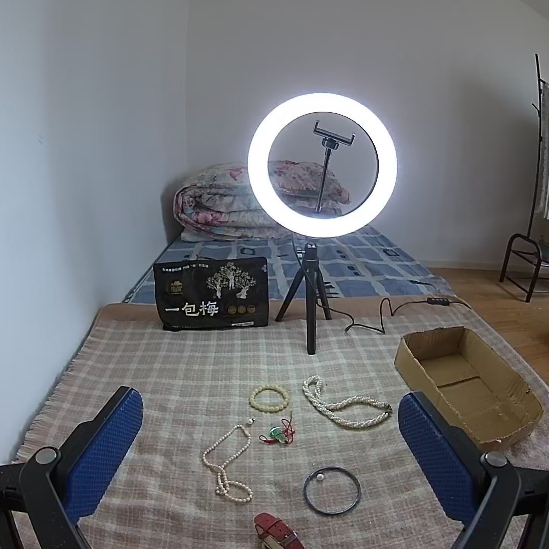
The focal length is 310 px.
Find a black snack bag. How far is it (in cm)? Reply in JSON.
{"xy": [212, 296], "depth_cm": 61.8}
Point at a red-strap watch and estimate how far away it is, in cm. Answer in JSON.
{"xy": [280, 536], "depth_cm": 22.7}
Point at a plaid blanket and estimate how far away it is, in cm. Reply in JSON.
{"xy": [177, 383], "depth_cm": 48.5}
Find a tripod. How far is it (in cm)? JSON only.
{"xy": [311, 300], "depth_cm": 57.8}
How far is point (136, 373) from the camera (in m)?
0.503
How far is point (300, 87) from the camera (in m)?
1.374
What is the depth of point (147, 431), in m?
0.390
